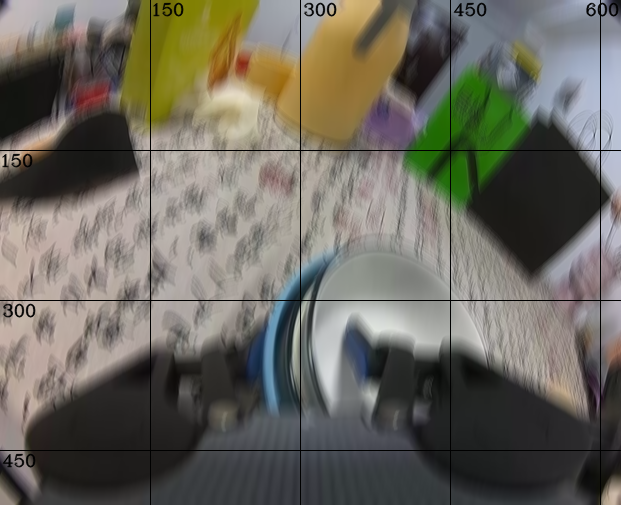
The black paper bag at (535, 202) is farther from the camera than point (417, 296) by 34.6 centimeters.
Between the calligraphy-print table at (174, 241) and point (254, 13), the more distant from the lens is point (254, 13).
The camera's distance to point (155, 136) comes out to 27.2 centimeters.
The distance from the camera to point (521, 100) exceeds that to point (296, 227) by 186.8 centimeters.
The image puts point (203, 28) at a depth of 23.9 centimeters.
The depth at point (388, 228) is 37.1 centimeters.
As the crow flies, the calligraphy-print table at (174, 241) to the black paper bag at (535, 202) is 72.2 centimeters.
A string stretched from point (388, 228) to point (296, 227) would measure 14.6 centimeters.
